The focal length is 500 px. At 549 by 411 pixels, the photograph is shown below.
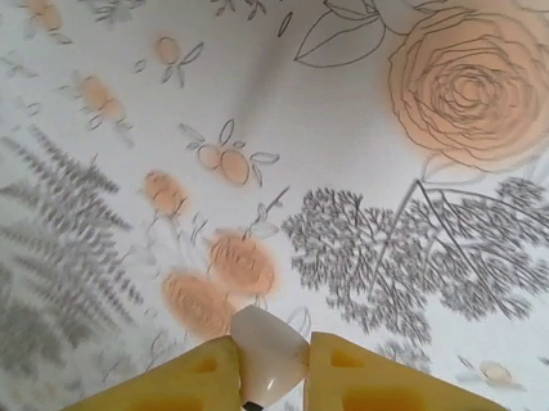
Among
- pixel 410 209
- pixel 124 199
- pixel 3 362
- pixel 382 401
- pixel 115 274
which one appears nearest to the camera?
pixel 382 401

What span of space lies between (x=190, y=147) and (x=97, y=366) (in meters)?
0.198

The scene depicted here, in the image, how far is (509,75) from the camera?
0.357ft

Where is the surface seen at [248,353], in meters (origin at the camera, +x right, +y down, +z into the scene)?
(-0.004, 0.025, 0.088)

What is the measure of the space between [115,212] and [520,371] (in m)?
0.159

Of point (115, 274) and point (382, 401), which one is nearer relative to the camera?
point (382, 401)

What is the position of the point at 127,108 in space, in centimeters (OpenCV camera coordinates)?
(-5.2, -3.4, 17.5)

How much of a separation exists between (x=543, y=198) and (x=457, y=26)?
0.046 meters

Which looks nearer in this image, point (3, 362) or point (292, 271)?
point (292, 271)

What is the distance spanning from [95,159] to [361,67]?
0.121m

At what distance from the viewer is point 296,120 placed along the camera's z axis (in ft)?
0.467

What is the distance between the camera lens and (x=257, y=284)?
0.190 metres

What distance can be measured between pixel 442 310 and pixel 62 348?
25.7 centimetres

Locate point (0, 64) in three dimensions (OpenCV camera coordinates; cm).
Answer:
(-11.2, -5.7, 19.8)

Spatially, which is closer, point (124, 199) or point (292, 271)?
point (292, 271)

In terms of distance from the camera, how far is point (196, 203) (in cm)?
18.3

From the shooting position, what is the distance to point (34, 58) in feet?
0.608

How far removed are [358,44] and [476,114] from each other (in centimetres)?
3.3

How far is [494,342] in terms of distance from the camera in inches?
5.91

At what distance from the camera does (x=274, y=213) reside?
167 mm

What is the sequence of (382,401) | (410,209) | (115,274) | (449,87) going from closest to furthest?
(382,401) → (449,87) → (410,209) → (115,274)

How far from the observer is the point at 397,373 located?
0.077 meters

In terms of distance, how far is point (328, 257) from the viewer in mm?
165
